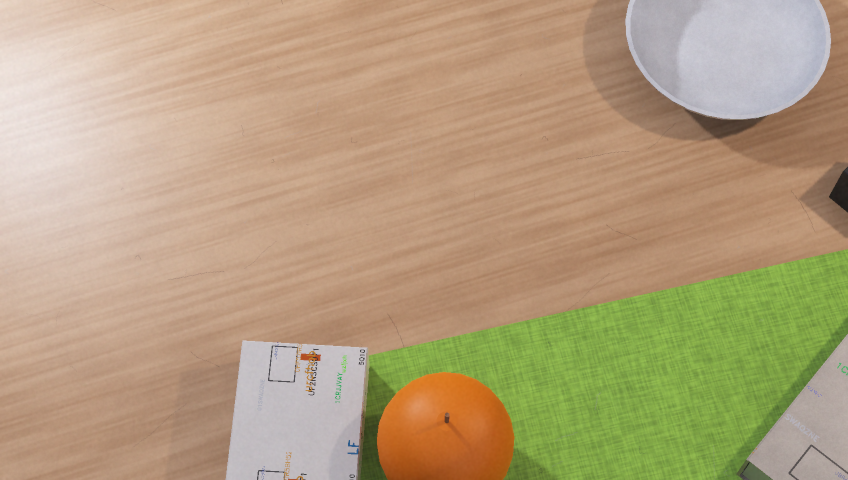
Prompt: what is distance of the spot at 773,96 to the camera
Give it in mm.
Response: 938 millimeters.

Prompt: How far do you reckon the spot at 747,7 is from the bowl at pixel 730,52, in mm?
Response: 36 millimeters.

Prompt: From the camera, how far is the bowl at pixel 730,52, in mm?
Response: 961 millimeters.

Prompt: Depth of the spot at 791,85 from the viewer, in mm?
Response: 938 millimeters.

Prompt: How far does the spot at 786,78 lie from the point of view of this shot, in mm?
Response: 946 millimeters.

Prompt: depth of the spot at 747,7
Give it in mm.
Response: 973 millimeters.

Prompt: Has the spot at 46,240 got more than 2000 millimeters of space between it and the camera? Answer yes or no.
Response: No.

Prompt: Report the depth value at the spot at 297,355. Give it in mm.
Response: 840 millimeters.

